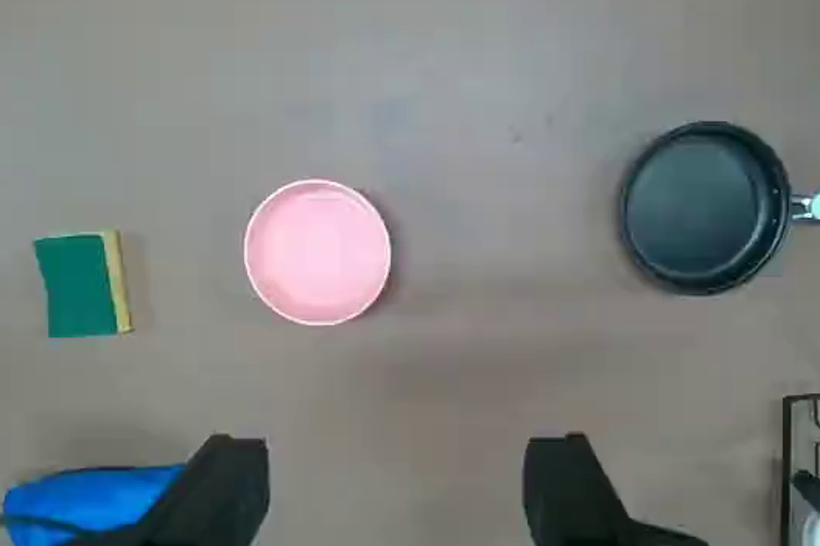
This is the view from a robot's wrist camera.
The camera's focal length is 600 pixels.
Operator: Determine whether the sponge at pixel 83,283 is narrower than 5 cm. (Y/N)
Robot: N
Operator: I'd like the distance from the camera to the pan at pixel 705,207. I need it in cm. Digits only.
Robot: 59
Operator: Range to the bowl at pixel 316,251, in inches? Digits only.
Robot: 23
